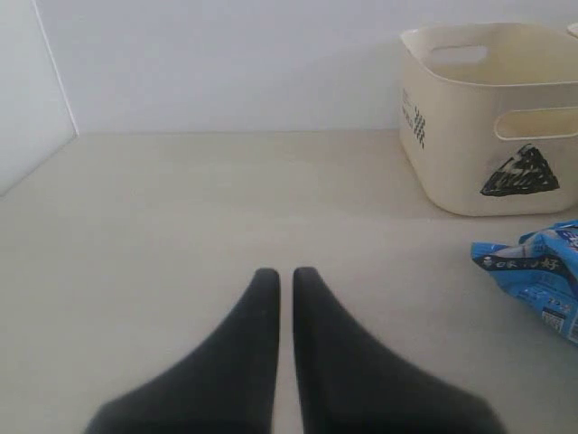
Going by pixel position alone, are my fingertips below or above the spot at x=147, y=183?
below
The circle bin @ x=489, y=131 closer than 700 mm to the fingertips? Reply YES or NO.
YES
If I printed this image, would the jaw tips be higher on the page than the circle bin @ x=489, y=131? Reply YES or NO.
NO
